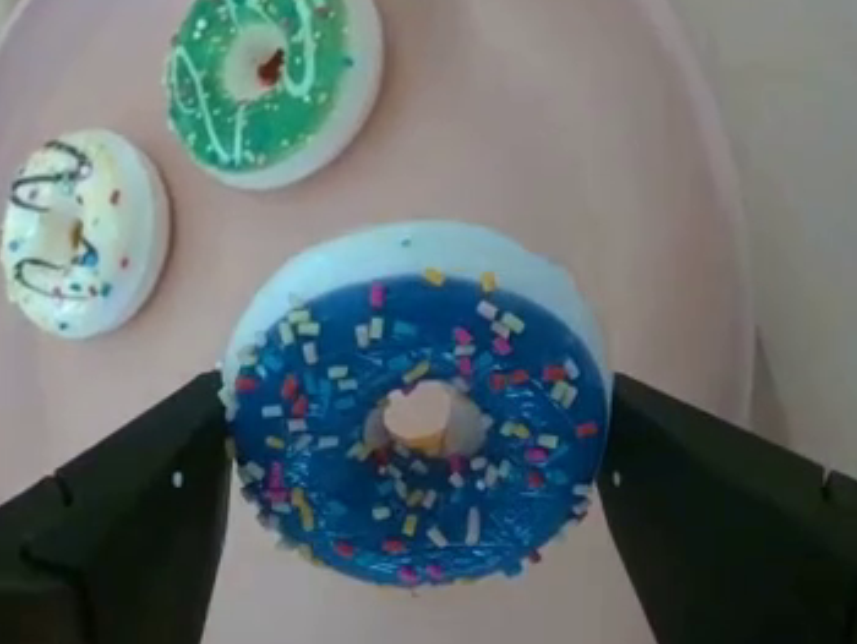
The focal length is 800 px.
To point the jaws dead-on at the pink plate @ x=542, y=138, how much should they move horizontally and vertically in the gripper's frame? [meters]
Right: 0.023 m / up: 0.029 m
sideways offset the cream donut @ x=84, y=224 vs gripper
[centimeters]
Left: 6.7 cm
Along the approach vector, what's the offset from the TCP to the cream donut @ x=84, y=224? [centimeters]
7.3 cm
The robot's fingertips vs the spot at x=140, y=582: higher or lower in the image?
Higher
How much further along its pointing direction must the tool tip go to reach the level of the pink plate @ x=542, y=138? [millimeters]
34 mm
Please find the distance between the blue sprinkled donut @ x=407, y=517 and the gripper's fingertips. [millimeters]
18 mm
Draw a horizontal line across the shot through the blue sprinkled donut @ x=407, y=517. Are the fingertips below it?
No
